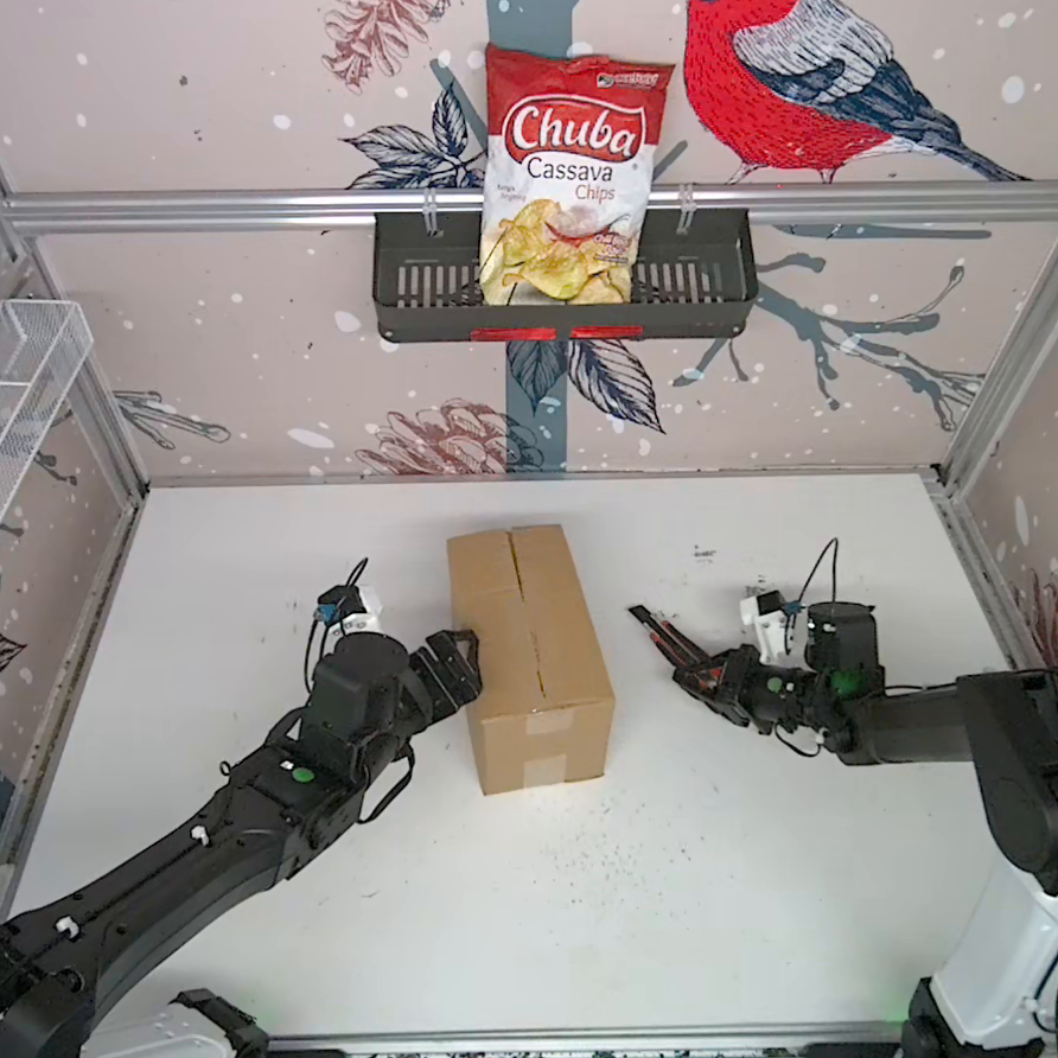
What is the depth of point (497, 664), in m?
0.837
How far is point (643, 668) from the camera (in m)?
1.031
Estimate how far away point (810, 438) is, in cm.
122.7
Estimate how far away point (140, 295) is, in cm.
105.8
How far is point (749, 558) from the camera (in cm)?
114.5
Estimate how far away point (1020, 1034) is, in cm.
62.8
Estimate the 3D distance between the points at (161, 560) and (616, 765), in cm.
66.1
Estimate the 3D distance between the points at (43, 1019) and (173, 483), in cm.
95.3
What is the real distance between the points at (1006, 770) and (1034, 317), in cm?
76.2
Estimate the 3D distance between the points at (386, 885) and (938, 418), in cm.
96.7
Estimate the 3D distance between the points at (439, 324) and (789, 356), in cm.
49.0
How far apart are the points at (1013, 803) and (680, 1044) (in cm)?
41.2
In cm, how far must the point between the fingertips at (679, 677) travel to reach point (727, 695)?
10.6
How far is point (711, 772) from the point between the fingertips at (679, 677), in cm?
10.8
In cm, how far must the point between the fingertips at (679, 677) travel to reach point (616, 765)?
12.3
